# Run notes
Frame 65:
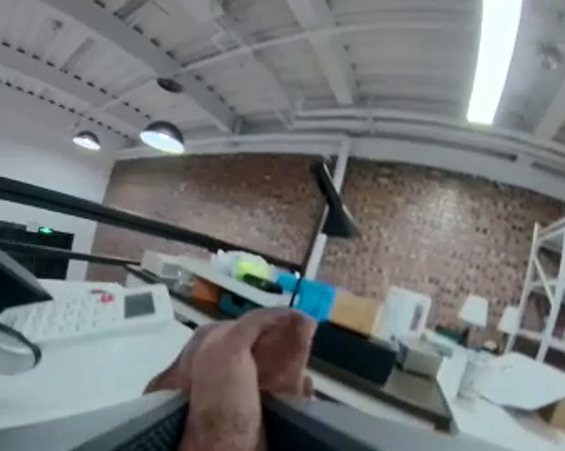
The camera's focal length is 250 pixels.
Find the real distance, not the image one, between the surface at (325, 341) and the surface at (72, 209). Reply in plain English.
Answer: That's roughly 994 mm.
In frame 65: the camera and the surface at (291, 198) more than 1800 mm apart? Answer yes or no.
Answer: yes
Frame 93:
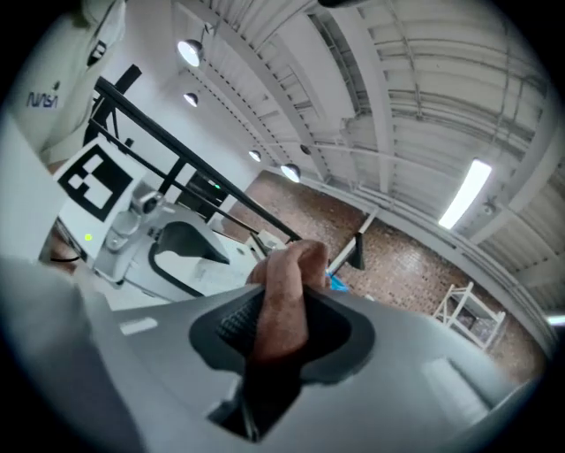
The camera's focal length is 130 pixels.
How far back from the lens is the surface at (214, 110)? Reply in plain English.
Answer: The surface at (214, 110) sits about 3849 mm away.
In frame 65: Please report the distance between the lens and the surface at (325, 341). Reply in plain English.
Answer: Estimated at 579 mm.
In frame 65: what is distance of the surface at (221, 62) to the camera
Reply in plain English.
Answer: Estimated at 2774 mm.
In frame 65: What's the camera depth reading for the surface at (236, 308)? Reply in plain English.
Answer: Looks like 704 mm.
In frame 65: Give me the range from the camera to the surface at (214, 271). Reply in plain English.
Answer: Depth: 774 mm.
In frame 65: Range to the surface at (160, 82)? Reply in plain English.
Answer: That's 2478 mm.
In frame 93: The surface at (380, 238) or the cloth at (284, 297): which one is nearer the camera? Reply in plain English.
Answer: Should be the cloth at (284, 297).
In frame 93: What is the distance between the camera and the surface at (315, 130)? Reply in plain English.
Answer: I'd say 2681 mm.
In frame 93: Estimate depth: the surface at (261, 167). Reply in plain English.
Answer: 6023 mm.
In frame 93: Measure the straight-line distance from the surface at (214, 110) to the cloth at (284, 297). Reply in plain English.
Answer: ~6308 mm
